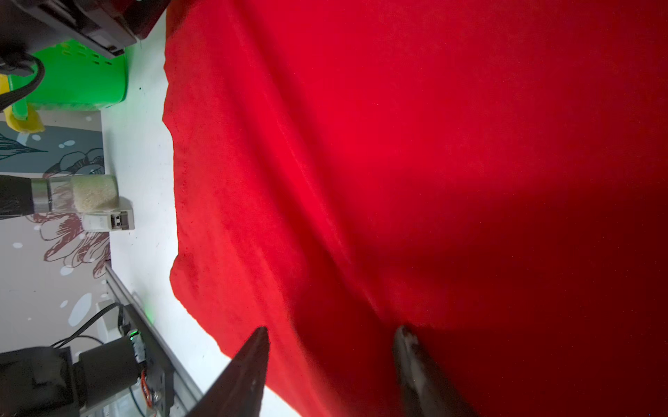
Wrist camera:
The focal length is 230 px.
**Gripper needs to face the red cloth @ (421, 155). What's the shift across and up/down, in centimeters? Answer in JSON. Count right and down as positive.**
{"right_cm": 3.1, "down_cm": -6.6}

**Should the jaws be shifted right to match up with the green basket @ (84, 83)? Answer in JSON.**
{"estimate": false}

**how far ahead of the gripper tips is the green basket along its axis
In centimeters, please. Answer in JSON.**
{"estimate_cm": 26.5}

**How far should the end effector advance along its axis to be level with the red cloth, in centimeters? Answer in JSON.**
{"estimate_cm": 1.7}

